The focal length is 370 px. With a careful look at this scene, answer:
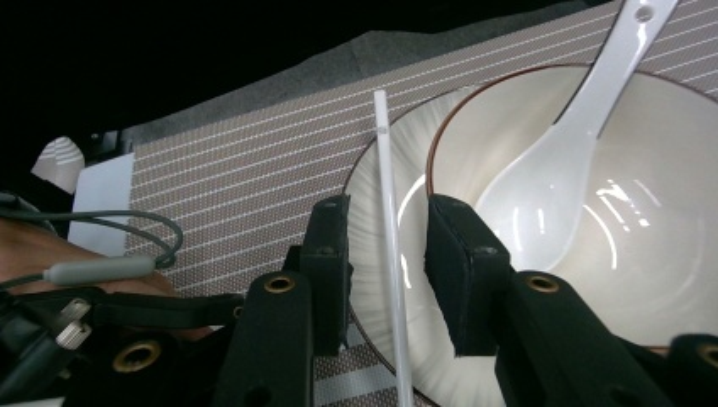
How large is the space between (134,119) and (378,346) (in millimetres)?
1308

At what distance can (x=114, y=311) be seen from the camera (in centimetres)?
10.9

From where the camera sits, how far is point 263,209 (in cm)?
23.8

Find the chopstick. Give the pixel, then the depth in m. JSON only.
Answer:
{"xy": [383, 134], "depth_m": 0.200}

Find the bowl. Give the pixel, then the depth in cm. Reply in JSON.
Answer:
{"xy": [644, 255], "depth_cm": 15.4}

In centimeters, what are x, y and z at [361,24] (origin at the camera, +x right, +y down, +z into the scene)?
(1.1, -51.2, 105.4)

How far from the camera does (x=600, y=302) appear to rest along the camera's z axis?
0.16 metres

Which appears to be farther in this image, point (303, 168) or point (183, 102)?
point (183, 102)

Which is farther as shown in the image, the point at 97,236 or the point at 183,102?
the point at 183,102

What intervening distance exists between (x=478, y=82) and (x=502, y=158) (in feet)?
0.34

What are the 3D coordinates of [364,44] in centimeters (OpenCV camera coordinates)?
(2.3, -51.4, 119.4)

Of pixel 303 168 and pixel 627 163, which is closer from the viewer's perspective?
pixel 627 163

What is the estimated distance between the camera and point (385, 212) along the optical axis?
0.19m

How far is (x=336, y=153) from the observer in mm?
249

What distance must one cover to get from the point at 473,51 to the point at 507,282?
0.24 metres

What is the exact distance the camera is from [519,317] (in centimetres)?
6.6

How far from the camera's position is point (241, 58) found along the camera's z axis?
106.6 cm

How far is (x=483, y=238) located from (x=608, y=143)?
4.61 inches

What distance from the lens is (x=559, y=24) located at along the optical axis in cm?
26.8
